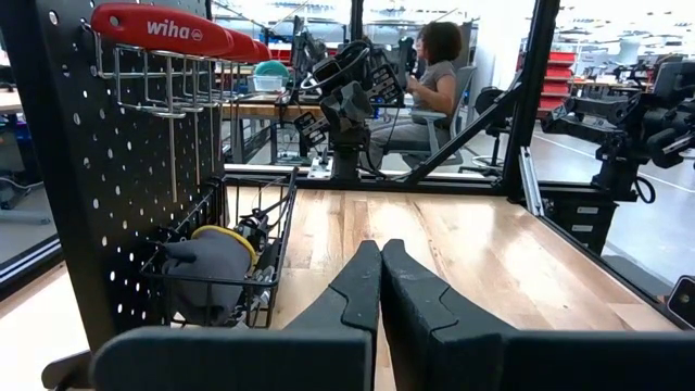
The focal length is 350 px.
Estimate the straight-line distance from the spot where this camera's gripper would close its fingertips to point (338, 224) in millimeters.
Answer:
481

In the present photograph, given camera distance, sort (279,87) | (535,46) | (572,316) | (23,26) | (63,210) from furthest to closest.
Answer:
(279,87) → (535,46) → (572,316) → (63,210) → (23,26)

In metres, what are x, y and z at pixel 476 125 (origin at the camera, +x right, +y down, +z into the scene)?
(0.264, -0.153, 0.733)

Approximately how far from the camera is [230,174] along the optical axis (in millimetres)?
803

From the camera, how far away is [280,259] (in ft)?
1.008

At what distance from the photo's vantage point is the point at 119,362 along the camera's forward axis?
0.036 m

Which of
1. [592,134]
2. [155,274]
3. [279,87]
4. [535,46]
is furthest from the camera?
[279,87]

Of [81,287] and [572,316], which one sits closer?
[81,287]

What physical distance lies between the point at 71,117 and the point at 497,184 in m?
0.749

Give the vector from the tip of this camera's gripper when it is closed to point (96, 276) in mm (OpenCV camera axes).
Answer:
(-166, 29, 104)

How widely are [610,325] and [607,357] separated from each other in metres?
0.437

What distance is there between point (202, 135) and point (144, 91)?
13.8 centimetres

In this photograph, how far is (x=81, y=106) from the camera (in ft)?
0.641

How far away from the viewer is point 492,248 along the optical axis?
531 mm

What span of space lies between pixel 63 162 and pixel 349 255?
0.351 meters

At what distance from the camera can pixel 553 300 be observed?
409 millimetres

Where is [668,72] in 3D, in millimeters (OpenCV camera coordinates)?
(580, -230, 634)

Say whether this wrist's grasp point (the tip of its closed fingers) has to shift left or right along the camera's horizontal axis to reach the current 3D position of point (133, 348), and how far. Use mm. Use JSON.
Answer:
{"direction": "left", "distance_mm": 32}

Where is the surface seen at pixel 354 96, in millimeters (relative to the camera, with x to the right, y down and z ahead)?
(8, -157, 539)

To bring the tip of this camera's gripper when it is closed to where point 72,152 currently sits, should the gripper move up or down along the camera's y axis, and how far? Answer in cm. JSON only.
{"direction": "up", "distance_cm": 4.4}

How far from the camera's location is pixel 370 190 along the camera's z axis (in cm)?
76.5

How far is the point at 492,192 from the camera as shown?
2.529ft

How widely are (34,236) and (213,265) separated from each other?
8.673 feet

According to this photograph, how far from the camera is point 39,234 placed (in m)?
2.192

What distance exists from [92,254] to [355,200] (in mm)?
522

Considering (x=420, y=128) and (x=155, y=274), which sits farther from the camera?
(x=420, y=128)

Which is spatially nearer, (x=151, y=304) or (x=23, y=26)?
(x=23, y=26)
